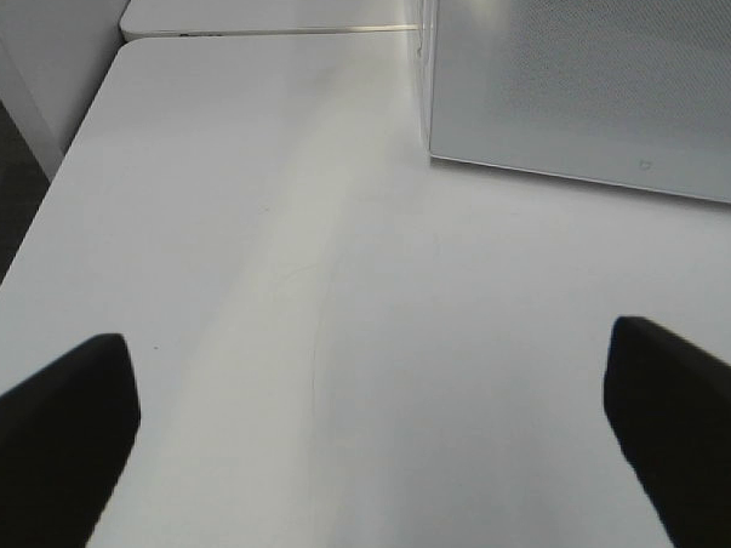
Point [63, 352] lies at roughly 43.4 cm from the camera.
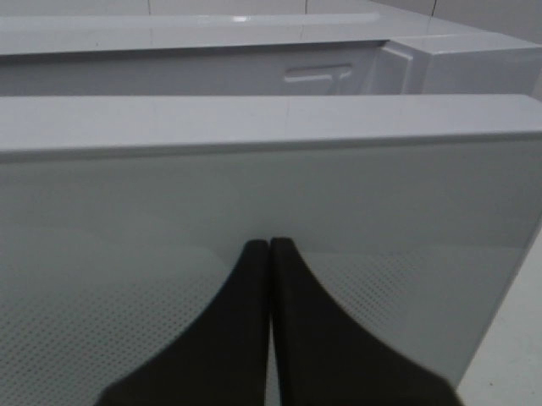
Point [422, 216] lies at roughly 13.3 cm from the camera.
